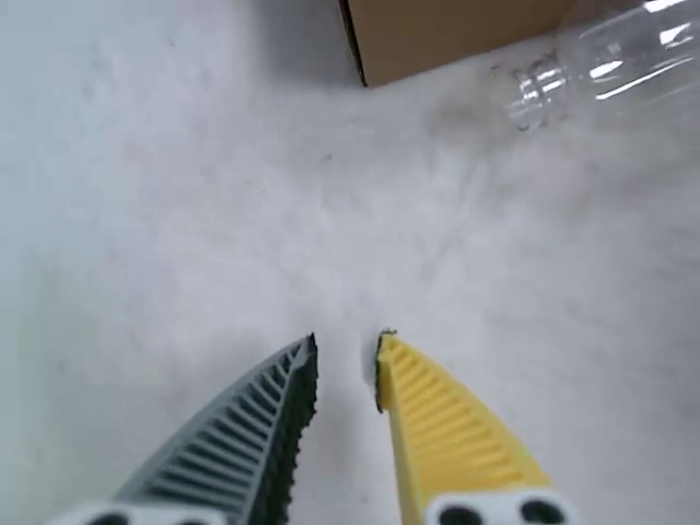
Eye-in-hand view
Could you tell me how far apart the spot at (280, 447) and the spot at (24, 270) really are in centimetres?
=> 14.6
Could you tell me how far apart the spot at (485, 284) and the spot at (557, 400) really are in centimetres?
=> 3.8
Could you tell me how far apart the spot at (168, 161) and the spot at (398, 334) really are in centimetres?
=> 10.6
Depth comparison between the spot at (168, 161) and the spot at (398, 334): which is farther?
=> spot at (168, 161)
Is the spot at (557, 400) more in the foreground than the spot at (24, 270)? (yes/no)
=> yes
